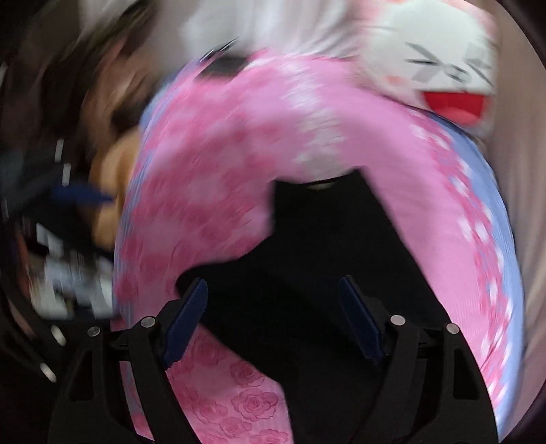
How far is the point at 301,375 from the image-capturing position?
144mm

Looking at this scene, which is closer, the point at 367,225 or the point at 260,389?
the point at 260,389

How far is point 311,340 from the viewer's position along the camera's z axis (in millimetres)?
156

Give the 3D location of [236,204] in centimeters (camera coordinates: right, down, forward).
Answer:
(-3.6, -1.9, 21.0)

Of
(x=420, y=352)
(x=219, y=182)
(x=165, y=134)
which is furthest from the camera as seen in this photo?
(x=165, y=134)

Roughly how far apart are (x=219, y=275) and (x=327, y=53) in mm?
551

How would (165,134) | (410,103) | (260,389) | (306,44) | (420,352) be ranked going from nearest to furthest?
(420,352) → (260,389) → (165,134) → (410,103) → (306,44)

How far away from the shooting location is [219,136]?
0.249 metres

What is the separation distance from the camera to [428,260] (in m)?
0.192

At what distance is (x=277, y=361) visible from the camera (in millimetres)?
150

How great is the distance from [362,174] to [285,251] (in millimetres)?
131

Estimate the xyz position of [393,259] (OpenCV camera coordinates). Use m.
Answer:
(0.123, 0.038, 0.184)

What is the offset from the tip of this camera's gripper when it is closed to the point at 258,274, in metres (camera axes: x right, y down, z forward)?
(-0.013, 0.009, 0.050)

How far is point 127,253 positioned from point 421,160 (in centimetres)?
41.1

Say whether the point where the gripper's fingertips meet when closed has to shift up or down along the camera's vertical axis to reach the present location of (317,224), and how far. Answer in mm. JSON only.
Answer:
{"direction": "up", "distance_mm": 34}

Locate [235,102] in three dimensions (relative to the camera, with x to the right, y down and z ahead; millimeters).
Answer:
(-56, -185, 281)

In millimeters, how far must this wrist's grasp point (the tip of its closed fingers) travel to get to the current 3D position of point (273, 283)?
49

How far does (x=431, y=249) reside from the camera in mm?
197

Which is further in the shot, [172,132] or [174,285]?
[172,132]

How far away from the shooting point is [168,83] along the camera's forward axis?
398 mm

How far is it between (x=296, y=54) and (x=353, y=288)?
0.521 metres

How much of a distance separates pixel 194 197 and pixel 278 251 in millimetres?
105

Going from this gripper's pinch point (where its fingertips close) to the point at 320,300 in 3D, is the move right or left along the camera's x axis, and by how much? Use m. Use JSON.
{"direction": "right", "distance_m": 0.040}

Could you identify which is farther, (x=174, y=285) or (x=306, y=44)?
(x=306, y=44)

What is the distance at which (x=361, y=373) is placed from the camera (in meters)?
0.141

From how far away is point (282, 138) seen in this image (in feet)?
0.818

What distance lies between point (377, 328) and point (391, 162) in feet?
0.808
